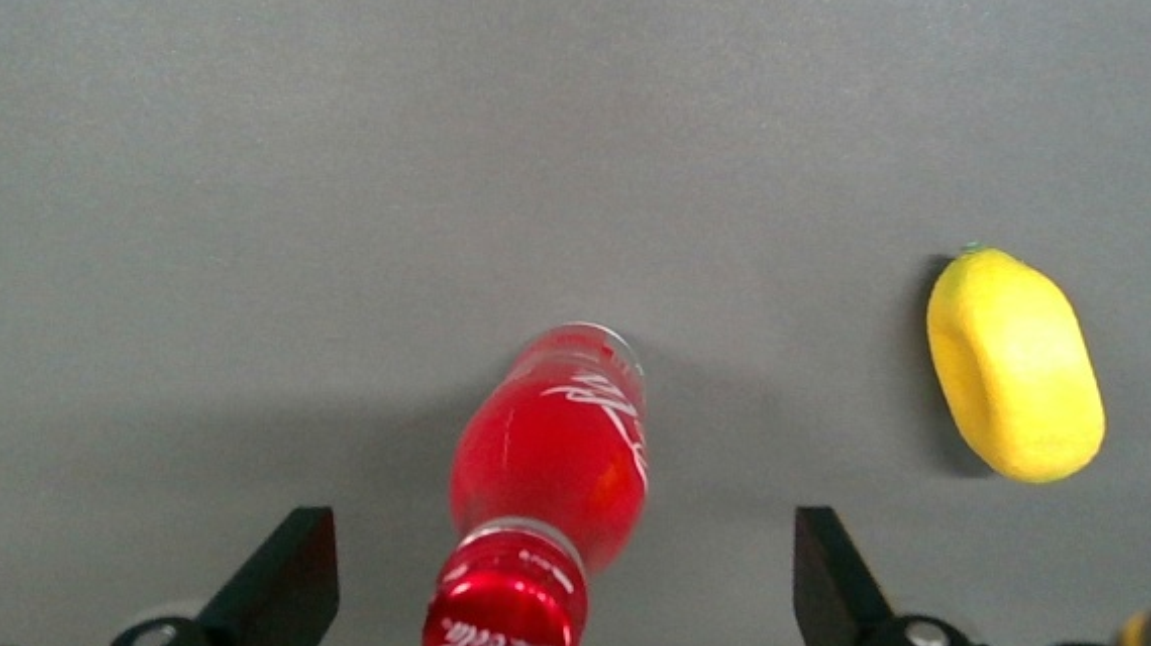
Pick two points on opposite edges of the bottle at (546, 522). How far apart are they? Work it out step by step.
Physical span ≈ 3.8 cm
Edges: (451, 483), (619, 553)
Apparent span = √((619 - 451)² + (553 - 483)²) = 182 px
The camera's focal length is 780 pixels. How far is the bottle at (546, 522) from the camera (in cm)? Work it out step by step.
Depth = focal length × physical span / apparent span = 780 × 3.8 / 182 = 16.3 cm
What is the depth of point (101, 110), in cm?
31.2
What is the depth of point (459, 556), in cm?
11.9
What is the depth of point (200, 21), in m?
0.310
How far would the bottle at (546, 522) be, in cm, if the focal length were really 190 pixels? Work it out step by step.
Depth = focal length × physical span / apparent span = 190 × 3.8 / 182 = 4.0 cm
